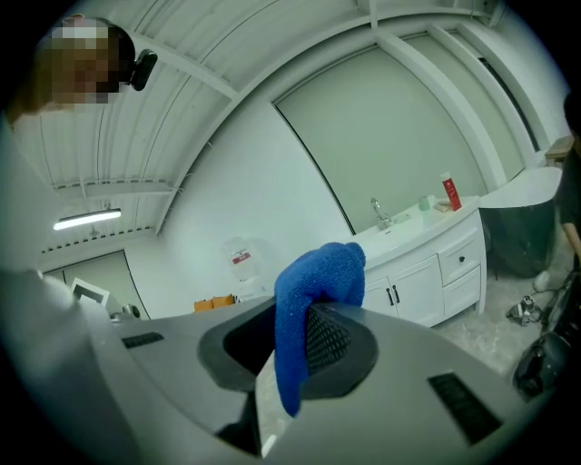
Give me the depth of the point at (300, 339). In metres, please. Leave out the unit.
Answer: 0.09
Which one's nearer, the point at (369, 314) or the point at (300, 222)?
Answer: point at (369, 314)
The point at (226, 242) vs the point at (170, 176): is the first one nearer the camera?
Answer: Yes.
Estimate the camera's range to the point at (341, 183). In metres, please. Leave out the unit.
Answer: 1.21
